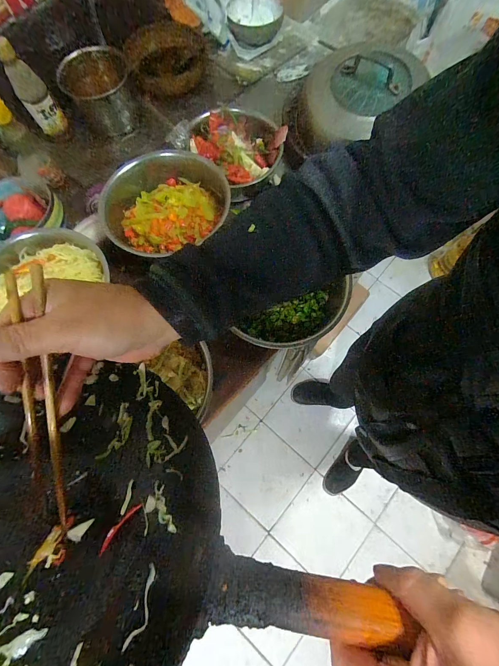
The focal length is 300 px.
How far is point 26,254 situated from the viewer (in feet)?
1.696

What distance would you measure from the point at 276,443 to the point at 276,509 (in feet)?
0.844

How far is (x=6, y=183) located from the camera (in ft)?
1.805

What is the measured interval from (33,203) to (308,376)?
1130 mm

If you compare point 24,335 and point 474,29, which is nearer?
point 24,335

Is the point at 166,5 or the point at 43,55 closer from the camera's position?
the point at 43,55

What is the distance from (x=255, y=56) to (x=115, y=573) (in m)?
1.156

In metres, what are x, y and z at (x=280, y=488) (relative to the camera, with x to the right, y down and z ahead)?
(0.137, 0.670, 1.273)

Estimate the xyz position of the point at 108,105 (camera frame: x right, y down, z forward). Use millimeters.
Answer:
(-343, -559, 737)

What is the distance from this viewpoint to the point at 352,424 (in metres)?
1.324

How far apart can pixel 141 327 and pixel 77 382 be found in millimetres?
88

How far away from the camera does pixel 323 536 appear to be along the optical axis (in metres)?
1.204

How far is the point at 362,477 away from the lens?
127.0 cm

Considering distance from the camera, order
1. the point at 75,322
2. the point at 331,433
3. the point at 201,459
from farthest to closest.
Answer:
the point at 331,433
the point at 201,459
the point at 75,322

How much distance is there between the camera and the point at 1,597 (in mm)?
232

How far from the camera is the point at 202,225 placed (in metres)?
0.535

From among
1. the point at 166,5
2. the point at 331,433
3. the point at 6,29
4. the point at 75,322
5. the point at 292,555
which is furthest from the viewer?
the point at 331,433

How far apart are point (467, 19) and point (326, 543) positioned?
2.592m

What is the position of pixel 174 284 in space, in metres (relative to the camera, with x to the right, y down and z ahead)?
(-0.117, -0.075, 0.470)

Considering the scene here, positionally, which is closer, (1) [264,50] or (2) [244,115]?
(2) [244,115]

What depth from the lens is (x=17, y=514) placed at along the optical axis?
0.274m

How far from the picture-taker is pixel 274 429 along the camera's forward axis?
135.4 cm

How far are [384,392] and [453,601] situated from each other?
11.48 inches
